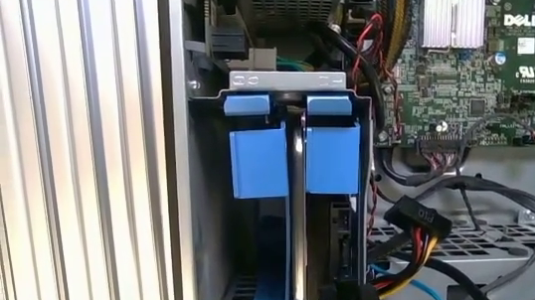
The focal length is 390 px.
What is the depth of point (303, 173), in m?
0.162
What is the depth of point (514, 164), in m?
0.317
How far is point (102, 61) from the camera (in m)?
0.297
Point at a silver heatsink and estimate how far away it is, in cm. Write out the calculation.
Pixel: (453, 7)
Opposite edges: (421, 15), (484, 15)
Size in the image = 484 - 421 = 63 px
Actual size ≈ 4.7 cm
Depth = focal length · actual size / size in the image = 390 · 4.7 / 63 = 29.1 cm
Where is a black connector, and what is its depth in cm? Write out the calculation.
Pixel: (408, 214)
Opposite edges: (392, 206), (449, 234)
Size in the image = √((449 - 392)² + (234 - 206)²) = 64 px
Actual size ≈ 2.6 cm
Depth = focal length · actual size / size in the image = 390 · 2.6 / 64 = 15.8 cm
